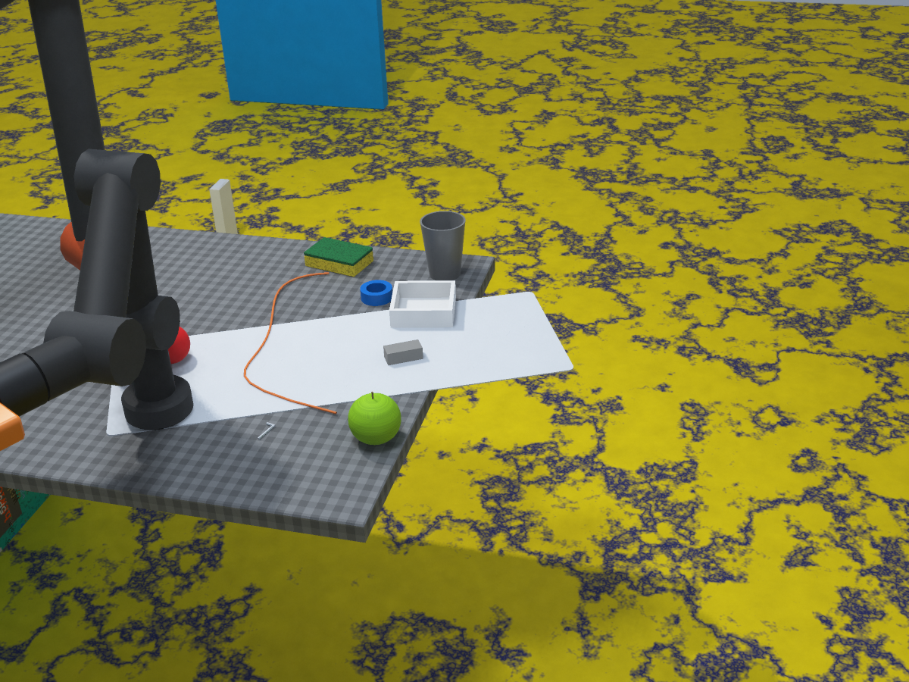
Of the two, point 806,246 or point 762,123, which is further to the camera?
point 762,123

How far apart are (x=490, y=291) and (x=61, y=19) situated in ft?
5.957

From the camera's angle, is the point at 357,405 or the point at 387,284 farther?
the point at 387,284

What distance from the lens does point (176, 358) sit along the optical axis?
1602 mm

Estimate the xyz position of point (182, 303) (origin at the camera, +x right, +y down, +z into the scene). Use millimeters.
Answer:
(-435, -60, 1780)

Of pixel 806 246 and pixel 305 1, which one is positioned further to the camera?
pixel 305 1

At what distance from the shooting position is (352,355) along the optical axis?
5.339ft

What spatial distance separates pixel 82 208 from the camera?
1535mm

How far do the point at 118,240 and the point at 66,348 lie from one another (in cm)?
18.1

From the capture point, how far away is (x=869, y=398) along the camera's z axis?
2.600m

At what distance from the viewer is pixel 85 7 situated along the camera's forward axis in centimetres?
585.3

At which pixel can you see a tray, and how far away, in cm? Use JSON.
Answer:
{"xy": [423, 304], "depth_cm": 174.2}

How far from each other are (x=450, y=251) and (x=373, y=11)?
265.4 cm

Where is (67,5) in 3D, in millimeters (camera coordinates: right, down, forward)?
(-490, -424, 1406)

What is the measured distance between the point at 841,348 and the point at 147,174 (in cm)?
198.3

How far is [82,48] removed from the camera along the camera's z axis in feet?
4.741

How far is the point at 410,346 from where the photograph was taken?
63.18 inches

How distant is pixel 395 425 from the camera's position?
1.420 m

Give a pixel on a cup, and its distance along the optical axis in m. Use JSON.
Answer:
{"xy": [443, 243], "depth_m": 1.767}
